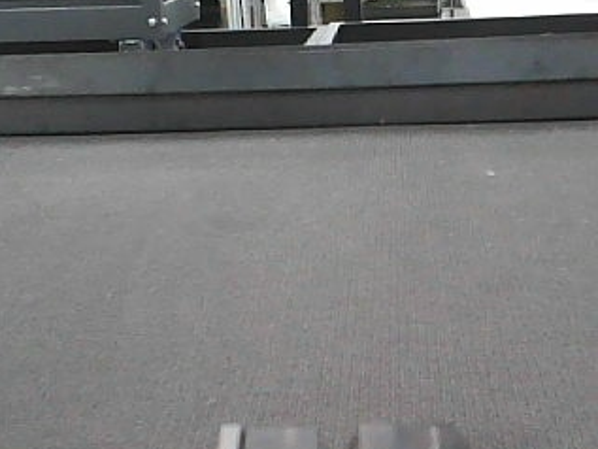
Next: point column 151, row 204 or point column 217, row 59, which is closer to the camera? point column 151, row 204
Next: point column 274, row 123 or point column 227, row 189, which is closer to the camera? point column 227, row 189
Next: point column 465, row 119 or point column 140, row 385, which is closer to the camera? point column 140, row 385
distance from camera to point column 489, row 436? 40.1 cm
